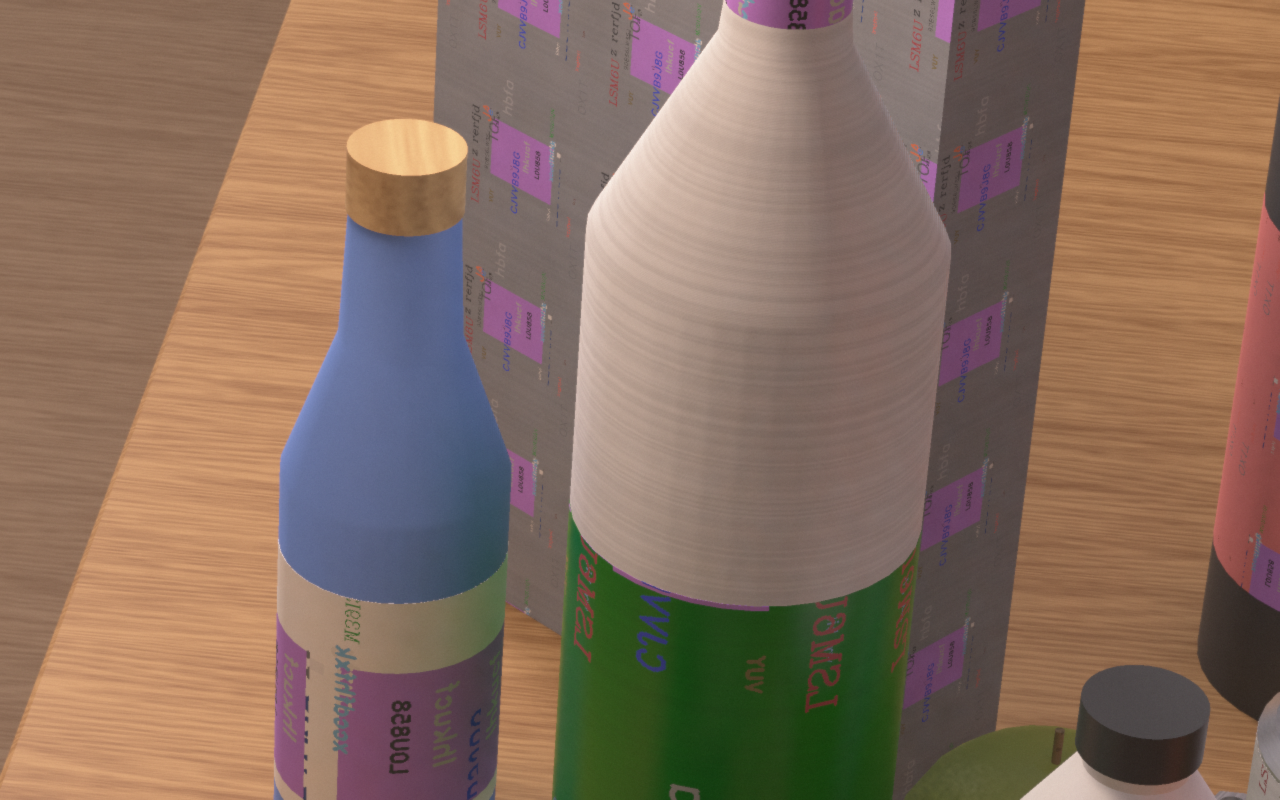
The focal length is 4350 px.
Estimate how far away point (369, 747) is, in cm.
113.4
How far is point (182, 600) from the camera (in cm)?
131.1
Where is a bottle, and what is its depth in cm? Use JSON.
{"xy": [394, 507], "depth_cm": 109.7}
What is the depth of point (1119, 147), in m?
1.60
